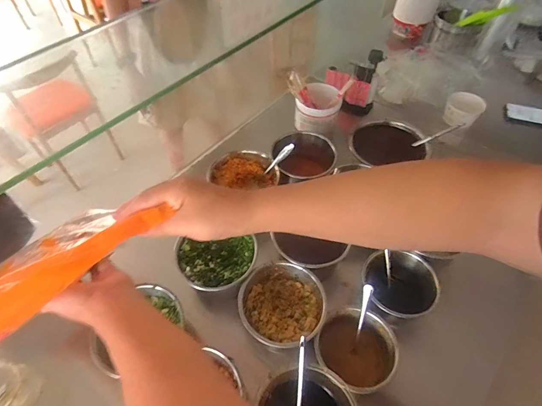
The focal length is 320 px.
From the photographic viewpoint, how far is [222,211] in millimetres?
314

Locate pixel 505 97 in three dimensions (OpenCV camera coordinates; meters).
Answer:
(0.882, -0.398, 1.263)

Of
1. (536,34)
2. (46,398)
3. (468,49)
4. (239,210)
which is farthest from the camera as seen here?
(536,34)

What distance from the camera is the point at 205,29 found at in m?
1.079

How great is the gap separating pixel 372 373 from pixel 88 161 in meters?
1.721

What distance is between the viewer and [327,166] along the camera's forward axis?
2.800 ft

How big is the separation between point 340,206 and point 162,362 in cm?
22.8

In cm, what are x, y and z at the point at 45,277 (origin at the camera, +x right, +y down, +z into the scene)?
(-19.9, 6.5, 27.3)

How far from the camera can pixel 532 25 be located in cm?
127.5

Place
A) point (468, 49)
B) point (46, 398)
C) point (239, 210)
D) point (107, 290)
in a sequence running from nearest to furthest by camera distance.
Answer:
point (239, 210), point (107, 290), point (46, 398), point (468, 49)

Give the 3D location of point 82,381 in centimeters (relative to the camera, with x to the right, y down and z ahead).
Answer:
(-40.1, 37.8, 65.9)

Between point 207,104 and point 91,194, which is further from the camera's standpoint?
point 91,194

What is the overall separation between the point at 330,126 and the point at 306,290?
0.460m

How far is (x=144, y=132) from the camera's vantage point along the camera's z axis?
182.2cm

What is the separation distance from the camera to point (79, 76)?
146.1 cm

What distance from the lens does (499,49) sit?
112.3cm

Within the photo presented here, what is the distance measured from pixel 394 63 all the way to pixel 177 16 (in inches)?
28.77

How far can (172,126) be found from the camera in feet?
4.112

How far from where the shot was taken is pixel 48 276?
0.898 feet

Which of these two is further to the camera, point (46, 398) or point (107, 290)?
point (46, 398)

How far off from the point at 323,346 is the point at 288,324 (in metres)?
0.095

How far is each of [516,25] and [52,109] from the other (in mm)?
1948
